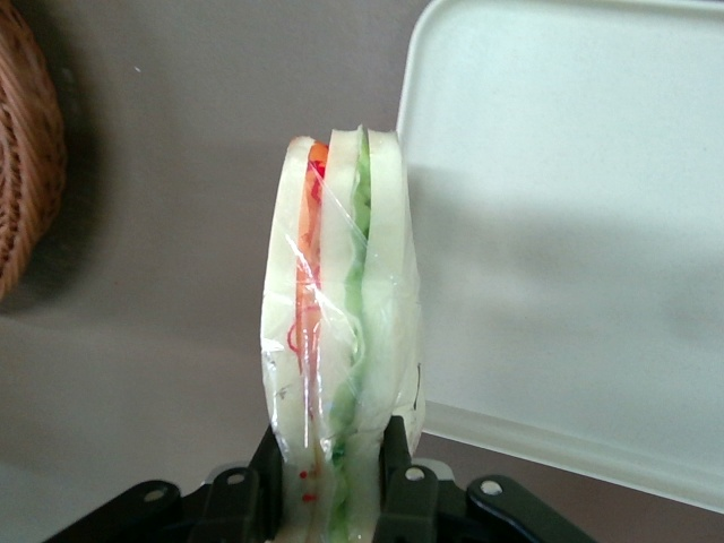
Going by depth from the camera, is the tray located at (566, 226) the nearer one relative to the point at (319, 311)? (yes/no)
no
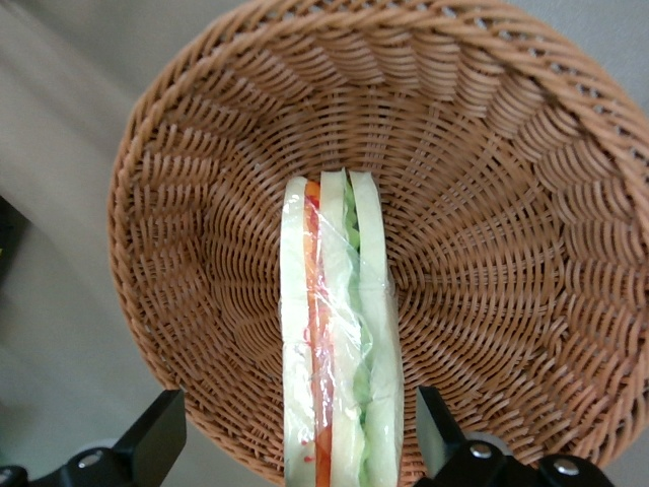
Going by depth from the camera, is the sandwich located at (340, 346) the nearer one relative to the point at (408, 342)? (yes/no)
yes
